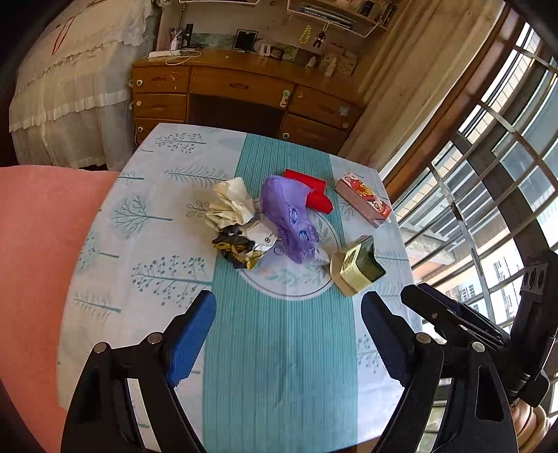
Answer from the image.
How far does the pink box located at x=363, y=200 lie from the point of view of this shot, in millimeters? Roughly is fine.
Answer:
455 millimetres
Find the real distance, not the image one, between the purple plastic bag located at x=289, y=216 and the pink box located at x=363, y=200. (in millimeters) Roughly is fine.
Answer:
224 millimetres
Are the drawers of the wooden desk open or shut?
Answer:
Shut
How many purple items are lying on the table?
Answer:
One
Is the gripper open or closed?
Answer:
The gripper is open.
